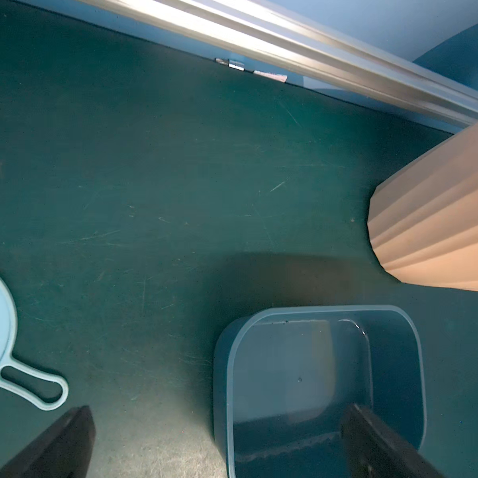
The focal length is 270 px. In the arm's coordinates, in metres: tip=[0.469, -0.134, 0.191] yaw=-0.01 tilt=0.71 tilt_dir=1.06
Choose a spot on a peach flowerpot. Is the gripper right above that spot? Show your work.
Peach flowerpot: pixel (465, 216)
Spot straight below the gripper: (149, 336)
Gap right in the picture ≈ 0.282 m
Gap up in the picture ≈ 0.106 m
Picture right, in the arm's axes = (cos(yaw), sin(yaw)) = (cos(-0.01), sin(-0.01)) = (1.000, -0.010)
Picture up, in the arm's axes = (-sin(yaw), cos(yaw)) = (0.010, 1.000)
Move = gap right × picture right + gap up × picture up = 0.282 × (1.000, -0.010) + 0.106 × (0.010, 1.000) = (0.283, 0.103) m
New position = tip + move = (0.469, -0.134) + (0.283, 0.103) = (0.752, -0.031) m
Length of the move = √(0.283² + 0.103²) = 0.301 m
Lined up (within 0.02 m)? 0.301 ≥ 0.02, so no
